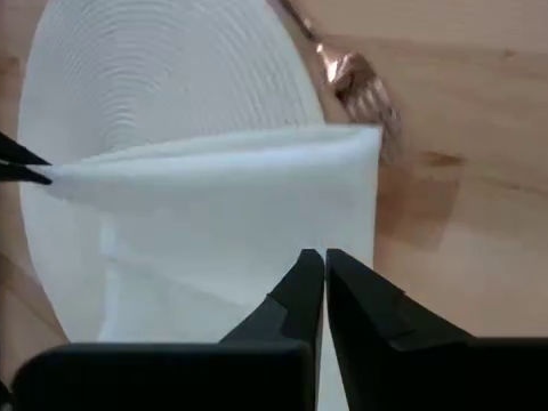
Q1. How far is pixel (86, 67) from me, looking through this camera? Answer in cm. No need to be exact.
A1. 31

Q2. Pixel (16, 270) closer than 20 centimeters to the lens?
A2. No.

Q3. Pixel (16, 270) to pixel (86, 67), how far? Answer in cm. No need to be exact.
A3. 28

